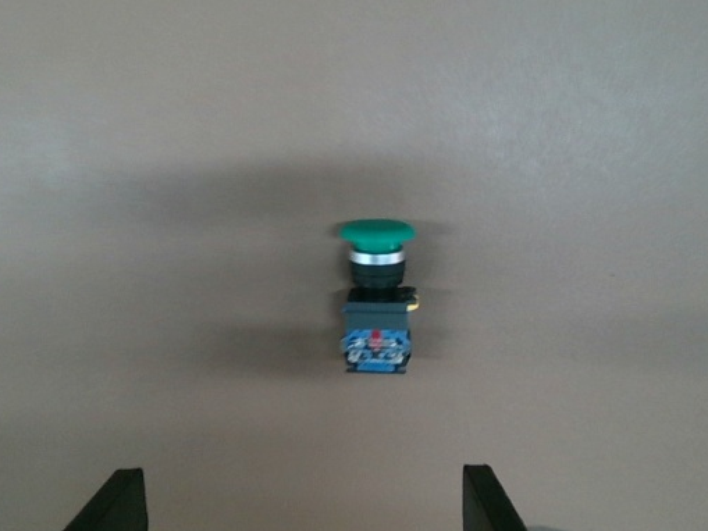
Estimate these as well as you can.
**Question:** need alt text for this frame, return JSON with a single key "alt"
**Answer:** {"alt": "A green mushroom-head push button with a blue lower section lying on a plain beige surface, with two dark gripper fingers at the bottom edge."}

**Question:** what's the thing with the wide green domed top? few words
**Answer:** a mushroom-head push button

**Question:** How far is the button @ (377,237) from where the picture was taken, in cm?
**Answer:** 26.8 cm

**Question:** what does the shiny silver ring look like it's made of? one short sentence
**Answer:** It looks like metal, or plastic with a metallic finish.

